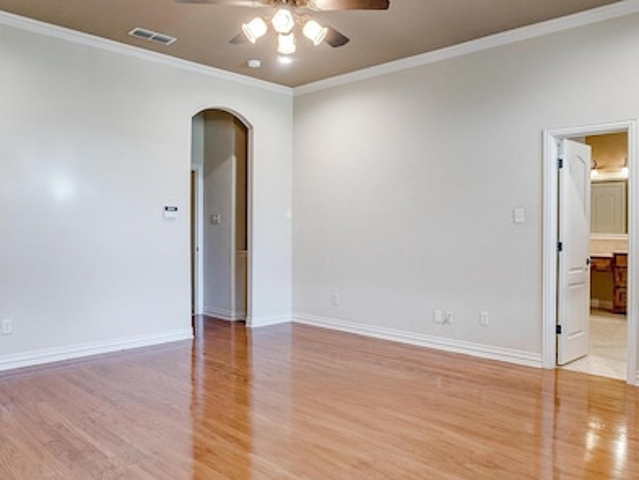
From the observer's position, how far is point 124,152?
544cm

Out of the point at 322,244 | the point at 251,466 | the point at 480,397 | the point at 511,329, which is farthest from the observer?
the point at 322,244

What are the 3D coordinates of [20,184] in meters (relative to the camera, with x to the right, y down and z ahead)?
(-2.71, -0.50, 4.78)

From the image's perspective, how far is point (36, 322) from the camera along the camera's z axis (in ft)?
16.0

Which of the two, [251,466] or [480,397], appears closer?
[251,466]

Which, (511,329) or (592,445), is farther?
(511,329)

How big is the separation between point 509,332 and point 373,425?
2115mm

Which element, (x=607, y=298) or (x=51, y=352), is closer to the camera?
(x=51, y=352)

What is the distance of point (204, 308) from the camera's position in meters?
7.65

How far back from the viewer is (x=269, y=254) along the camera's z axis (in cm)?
677

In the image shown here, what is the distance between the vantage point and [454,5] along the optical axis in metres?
4.16

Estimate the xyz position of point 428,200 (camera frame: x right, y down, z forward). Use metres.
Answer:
(1.20, -0.43, 5.49)

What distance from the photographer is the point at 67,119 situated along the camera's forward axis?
5.05 meters

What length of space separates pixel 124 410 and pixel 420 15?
3946mm

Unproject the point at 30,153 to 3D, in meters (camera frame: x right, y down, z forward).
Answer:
(-2.66, -0.80, 4.84)

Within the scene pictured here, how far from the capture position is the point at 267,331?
6.32 meters

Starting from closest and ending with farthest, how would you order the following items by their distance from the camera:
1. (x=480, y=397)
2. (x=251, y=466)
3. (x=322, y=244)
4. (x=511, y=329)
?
(x=251, y=466), (x=480, y=397), (x=511, y=329), (x=322, y=244)

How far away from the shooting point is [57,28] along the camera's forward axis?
16.1 ft

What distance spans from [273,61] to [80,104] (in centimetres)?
205

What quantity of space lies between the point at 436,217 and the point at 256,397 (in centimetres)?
271

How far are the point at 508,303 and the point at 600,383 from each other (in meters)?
1.05

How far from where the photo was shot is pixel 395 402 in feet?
12.5

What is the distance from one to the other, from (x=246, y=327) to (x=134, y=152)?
2.53 metres
